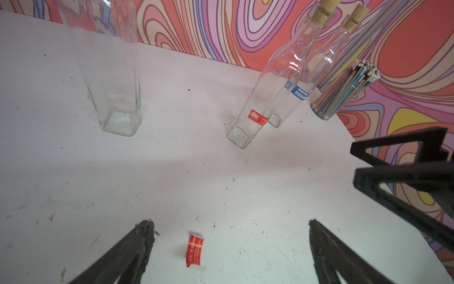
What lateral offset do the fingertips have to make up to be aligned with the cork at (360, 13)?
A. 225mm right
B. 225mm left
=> A. 225mm right
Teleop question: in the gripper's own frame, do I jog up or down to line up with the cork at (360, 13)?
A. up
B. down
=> A. up
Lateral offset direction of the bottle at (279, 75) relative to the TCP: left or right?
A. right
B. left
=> A. right
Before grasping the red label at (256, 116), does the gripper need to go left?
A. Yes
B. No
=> B. No
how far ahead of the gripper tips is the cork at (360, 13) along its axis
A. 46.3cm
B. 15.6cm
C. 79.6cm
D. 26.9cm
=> D. 26.9cm
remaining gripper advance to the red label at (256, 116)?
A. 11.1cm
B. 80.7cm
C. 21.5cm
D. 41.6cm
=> C. 21.5cm
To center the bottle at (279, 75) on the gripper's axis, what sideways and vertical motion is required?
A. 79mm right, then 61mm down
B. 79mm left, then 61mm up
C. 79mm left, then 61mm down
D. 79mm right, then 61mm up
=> D. 79mm right, then 61mm up
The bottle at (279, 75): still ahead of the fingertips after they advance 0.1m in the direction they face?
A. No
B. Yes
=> B. Yes
